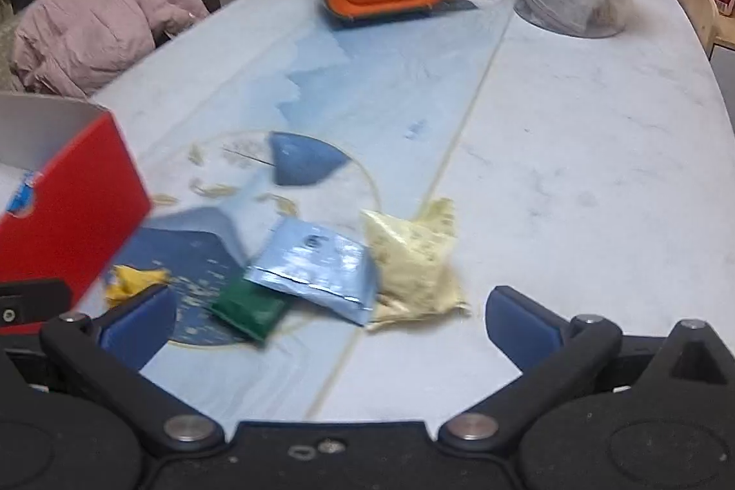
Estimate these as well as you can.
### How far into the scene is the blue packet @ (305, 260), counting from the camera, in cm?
Maybe 31.9 centimeters.

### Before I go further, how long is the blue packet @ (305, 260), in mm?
around 81 millimeters

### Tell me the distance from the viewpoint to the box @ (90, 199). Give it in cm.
Roughly 33.9 centimeters from the viewpoint.

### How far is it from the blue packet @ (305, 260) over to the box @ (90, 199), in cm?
The distance is about 17.5 centimeters.

